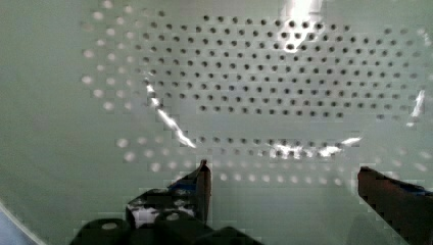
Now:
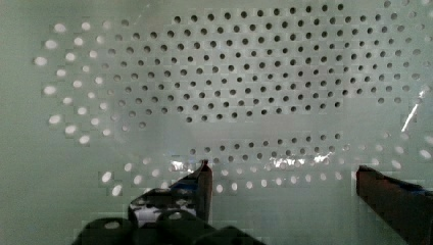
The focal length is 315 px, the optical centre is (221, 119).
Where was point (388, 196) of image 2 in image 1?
on the gripper
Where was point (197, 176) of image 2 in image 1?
on the gripper
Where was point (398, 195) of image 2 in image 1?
on the gripper
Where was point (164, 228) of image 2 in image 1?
on the gripper
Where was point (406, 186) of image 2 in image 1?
on the gripper
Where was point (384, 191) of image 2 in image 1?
on the gripper
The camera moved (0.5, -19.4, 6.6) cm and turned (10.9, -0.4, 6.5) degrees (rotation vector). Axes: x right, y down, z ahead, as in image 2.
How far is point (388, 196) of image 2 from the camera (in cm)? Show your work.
Same point in image 1: it moves with the camera, so can't triangulate
Estimated depth: about 14.2 cm
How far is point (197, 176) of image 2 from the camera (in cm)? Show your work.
Same point in image 1: it moves with the camera, so can't triangulate
Estimated depth: about 14.1 cm
